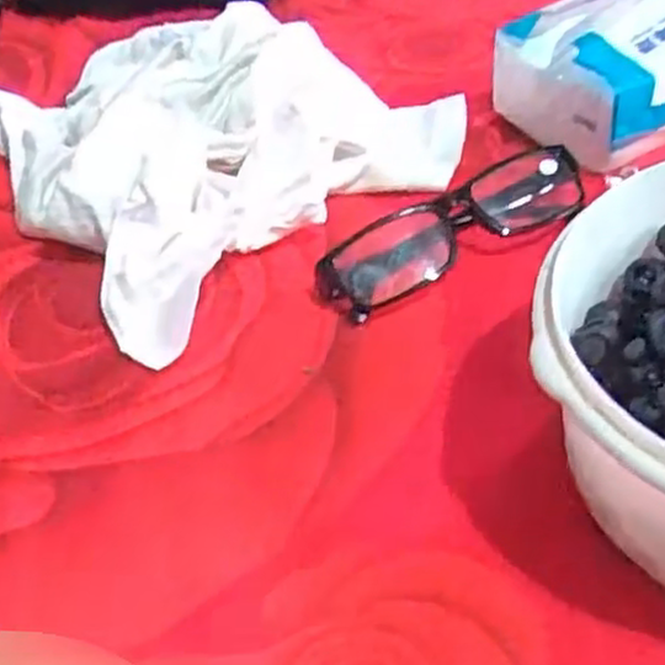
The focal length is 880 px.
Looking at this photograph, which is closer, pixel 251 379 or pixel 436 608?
pixel 436 608

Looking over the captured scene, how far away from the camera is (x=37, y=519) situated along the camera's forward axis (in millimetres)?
330

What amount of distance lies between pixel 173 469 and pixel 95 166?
17.2 cm

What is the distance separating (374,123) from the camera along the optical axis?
48.0cm

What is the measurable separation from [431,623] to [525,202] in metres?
0.23

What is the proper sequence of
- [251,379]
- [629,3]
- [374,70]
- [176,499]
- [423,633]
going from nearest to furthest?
[423,633]
[176,499]
[251,379]
[629,3]
[374,70]

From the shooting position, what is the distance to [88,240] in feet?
1.41

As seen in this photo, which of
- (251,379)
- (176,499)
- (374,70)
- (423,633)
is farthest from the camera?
(374,70)

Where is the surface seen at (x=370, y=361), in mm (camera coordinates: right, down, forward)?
(16, 12, 365)

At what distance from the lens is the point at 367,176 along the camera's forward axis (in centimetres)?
44.9

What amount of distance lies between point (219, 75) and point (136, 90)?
48 millimetres

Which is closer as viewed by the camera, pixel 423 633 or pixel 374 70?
pixel 423 633

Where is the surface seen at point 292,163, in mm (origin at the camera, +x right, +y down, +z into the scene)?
(-18, -79, 410)

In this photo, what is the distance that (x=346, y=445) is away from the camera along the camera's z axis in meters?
0.34

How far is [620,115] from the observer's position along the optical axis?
40.8 centimetres

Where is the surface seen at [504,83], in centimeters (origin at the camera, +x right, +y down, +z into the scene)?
(9.2, -13.4, 46.6)

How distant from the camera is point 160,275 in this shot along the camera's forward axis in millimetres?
403

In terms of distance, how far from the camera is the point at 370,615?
0.935 feet

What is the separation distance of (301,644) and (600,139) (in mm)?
276

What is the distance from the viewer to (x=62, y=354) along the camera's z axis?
38.9cm

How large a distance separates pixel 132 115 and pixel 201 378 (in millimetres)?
170

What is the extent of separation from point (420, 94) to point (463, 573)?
32.7cm

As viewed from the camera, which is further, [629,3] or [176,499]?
[629,3]
